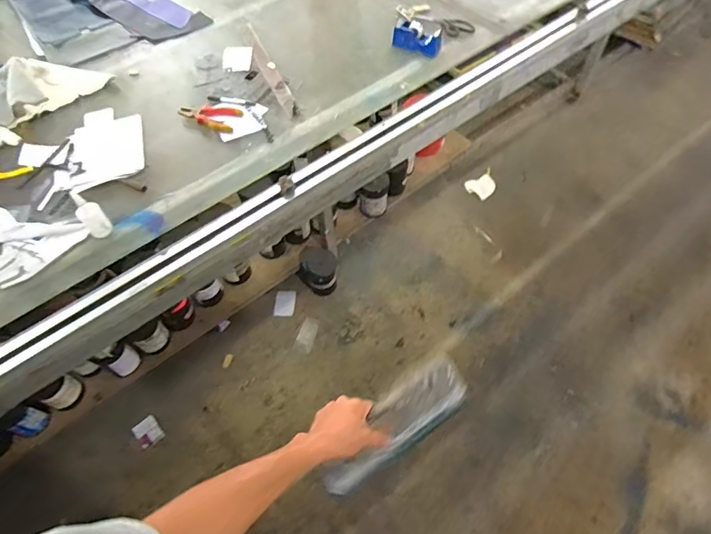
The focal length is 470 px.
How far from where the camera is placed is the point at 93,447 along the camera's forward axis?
130.0cm

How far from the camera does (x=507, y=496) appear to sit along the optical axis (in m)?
1.320

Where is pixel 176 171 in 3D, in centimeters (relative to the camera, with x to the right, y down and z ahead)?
(-38.3, -20.4, 100.7)

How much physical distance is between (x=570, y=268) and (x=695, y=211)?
559 millimetres

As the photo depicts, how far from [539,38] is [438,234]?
2.536 ft

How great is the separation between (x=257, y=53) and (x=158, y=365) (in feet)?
3.042

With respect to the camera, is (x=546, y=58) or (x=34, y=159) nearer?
(x=34, y=159)

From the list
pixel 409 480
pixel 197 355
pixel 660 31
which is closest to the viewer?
pixel 409 480

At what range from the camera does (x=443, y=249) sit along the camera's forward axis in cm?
176.9

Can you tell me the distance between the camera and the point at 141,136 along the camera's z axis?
106.5 centimetres

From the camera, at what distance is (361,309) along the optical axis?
5.304ft

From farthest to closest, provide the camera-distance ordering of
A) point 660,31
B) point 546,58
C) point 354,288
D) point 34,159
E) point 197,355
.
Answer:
point 660,31 > point 354,288 > point 197,355 > point 546,58 > point 34,159

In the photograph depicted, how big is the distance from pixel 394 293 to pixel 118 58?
1.078m

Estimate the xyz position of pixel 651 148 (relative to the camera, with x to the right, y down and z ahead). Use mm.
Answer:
(1184, -473, 1879)

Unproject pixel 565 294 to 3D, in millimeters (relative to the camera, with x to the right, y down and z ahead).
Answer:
(729, 96, 1629)

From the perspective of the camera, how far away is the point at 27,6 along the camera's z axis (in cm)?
130.8

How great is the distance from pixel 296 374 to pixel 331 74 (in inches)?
35.60

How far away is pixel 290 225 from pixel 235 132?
0.288 m

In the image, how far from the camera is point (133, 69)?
1202 mm

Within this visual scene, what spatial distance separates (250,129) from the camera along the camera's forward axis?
1084 mm

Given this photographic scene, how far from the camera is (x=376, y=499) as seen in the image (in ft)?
4.282

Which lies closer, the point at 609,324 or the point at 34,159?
the point at 34,159

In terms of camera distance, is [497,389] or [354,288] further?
[354,288]
